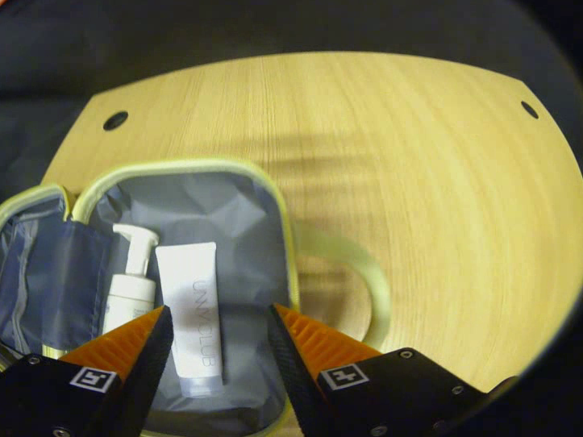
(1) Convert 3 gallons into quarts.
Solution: 3 gallons is 12 quarts.
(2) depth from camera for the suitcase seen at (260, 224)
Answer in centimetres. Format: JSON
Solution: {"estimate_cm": 24}
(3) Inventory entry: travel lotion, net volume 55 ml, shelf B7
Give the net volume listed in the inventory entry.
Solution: The listed net volume is 55 ml.
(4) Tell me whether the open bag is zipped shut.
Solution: No, the bag is open.
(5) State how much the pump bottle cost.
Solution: Can't tell from the photo.
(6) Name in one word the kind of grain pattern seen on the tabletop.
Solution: Wood
